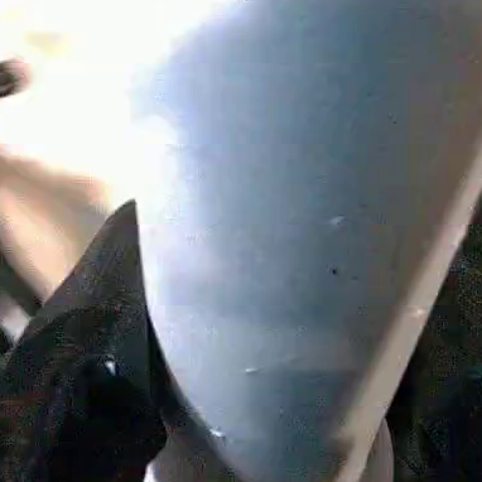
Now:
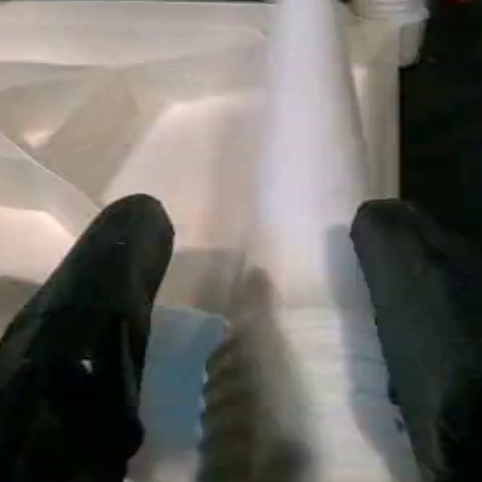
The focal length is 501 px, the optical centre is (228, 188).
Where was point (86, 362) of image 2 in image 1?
on the gripper
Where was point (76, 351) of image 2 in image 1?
on the gripper
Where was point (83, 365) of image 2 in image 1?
on the gripper
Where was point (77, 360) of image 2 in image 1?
on the gripper
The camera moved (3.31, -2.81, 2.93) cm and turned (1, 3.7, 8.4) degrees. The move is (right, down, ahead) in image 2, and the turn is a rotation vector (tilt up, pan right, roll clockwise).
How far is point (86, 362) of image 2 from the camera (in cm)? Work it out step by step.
Same point in image 1: it moves with the camera, so can't triangulate
Depth ≈ 6.4 cm
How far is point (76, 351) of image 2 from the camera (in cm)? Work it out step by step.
Same point in image 1: it moves with the camera, so can't triangulate
Depth ≈ 6.5 cm
